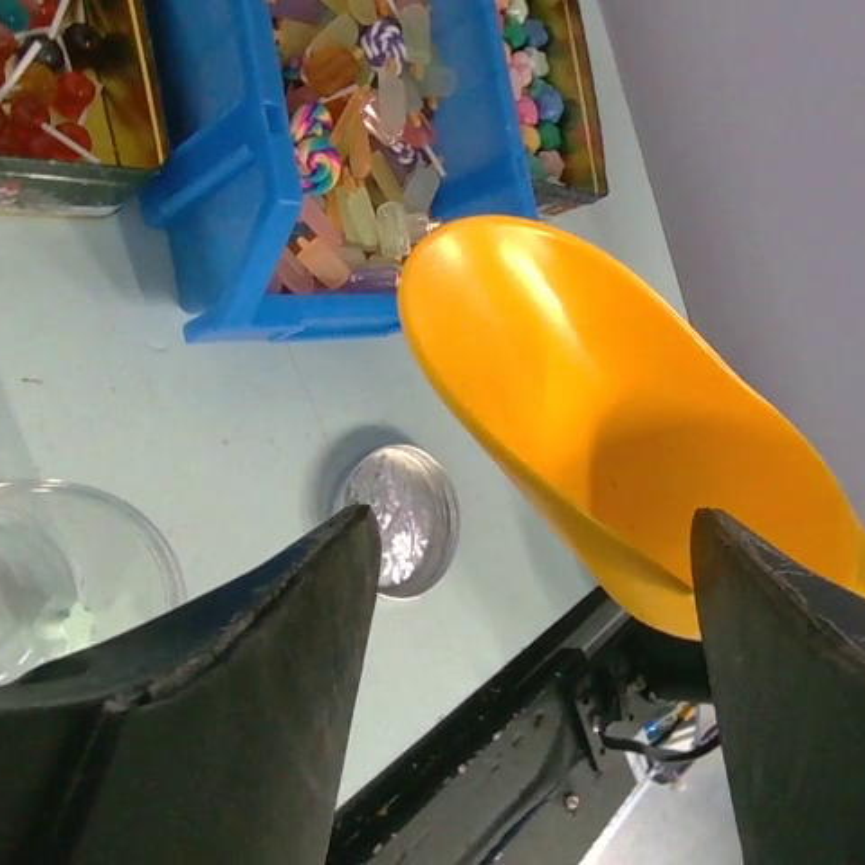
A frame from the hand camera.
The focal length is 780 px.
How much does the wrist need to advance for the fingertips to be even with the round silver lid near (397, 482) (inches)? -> Around 7 in
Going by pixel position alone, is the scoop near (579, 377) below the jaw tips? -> No
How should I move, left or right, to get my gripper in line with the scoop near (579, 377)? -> Right
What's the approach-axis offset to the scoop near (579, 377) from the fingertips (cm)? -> Around 3 cm
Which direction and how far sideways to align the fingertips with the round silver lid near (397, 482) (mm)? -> Left: 78 mm
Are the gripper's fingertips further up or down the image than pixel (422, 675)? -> Up
